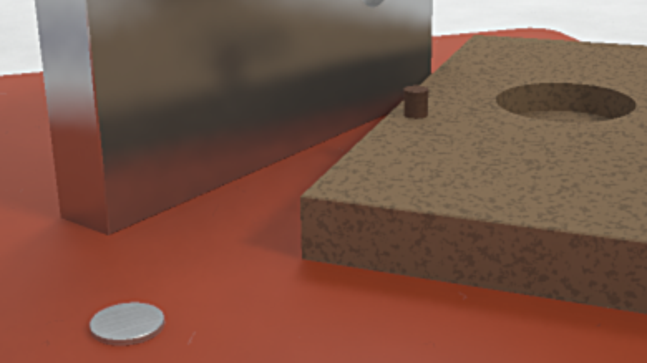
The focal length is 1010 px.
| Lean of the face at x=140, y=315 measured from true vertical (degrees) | 90 |
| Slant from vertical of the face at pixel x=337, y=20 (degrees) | 0 |
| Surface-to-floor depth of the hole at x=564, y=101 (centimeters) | 1.1 |
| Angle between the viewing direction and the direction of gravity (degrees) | 69 |
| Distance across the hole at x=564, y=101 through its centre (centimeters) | 4.7 |
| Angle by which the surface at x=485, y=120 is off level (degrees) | 0 |
